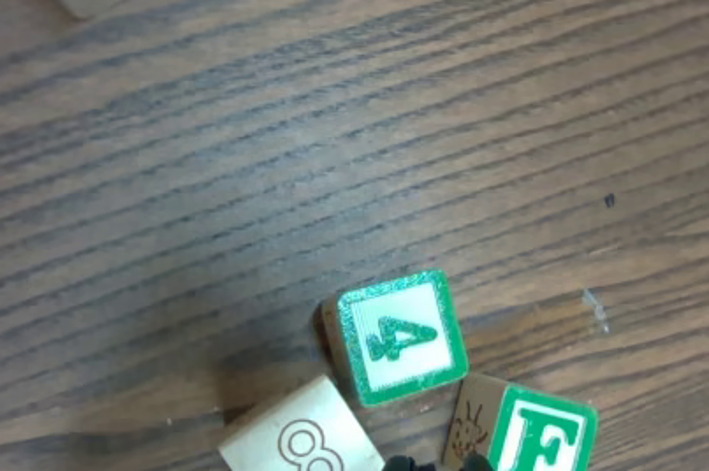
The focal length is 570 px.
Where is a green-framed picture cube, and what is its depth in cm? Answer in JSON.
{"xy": [398, 352], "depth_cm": 14.4}
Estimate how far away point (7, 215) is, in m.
0.148
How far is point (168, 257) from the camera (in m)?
0.158
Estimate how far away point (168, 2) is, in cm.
16.2
